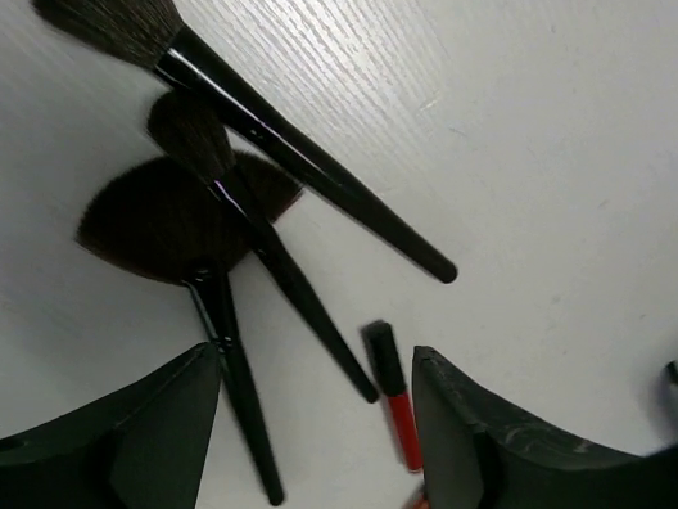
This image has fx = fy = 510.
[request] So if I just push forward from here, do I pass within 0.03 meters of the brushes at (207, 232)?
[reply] no
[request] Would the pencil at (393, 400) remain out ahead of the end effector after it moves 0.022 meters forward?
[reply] yes
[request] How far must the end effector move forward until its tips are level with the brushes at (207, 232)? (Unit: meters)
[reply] 0.059 meters
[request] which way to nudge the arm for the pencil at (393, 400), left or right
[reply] right
